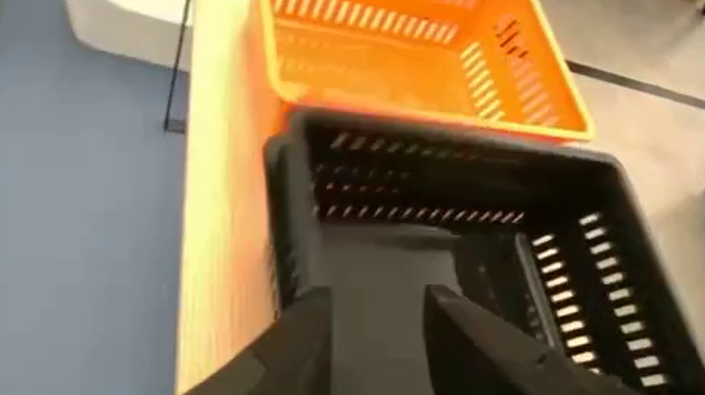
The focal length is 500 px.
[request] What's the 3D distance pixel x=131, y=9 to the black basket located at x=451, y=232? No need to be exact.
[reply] 27 cm
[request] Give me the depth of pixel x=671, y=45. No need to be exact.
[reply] 284 cm
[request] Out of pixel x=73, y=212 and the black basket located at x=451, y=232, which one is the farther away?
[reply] pixel x=73, y=212
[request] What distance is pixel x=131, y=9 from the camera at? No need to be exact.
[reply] 35 cm
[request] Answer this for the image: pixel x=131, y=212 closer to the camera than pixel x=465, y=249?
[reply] no
